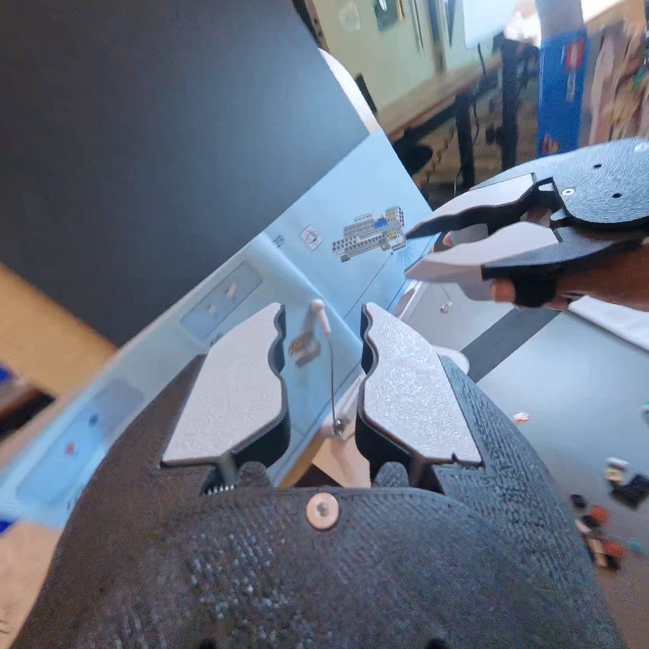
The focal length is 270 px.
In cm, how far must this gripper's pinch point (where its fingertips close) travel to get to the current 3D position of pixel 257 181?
11.4

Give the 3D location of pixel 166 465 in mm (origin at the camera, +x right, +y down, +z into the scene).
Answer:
(-35, 31, 61)

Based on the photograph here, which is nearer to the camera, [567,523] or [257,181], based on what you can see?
[567,523]

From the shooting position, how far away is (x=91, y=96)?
151 mm

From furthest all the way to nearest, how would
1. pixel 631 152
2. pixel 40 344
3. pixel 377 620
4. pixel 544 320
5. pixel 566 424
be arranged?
pixel 544 320
pixel 566 424
pixel 631 152
pixel 40 344
pixel 377 620

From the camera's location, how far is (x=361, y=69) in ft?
12.057

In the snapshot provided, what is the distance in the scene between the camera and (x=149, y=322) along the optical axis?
6.03 inches

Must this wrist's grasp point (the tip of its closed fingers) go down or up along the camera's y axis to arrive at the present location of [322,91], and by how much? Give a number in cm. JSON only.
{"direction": "up", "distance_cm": 18.7}

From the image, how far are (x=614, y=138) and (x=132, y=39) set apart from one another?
0.472m

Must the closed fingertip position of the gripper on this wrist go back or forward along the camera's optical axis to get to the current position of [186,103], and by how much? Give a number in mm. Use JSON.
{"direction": "forward", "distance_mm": 27}

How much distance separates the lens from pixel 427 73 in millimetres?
4028

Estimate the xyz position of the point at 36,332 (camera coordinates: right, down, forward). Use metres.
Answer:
(-0.137, 0.004, 0.129)

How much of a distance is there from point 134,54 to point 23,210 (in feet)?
0.364

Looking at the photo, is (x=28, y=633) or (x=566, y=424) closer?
(x=28, y=633)

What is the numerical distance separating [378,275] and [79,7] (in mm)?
237

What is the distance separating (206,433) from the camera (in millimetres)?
67

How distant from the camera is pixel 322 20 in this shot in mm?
3326

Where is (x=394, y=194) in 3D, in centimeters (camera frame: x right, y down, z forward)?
(6.6, -12.1, 25.5)

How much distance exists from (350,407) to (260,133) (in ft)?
0.682

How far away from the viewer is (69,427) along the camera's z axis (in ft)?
0.412

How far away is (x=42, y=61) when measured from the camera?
141 millimetres

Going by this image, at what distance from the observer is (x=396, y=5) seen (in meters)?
3.465

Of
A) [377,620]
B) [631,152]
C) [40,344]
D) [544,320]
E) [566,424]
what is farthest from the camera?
[544,320]

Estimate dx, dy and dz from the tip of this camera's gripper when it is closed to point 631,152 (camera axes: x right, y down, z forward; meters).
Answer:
(0.180, -0.092, 0.015)

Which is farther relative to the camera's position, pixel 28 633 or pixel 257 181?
pixel 257 181

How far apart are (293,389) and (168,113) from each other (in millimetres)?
192

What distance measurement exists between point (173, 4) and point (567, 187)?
0.865 feet
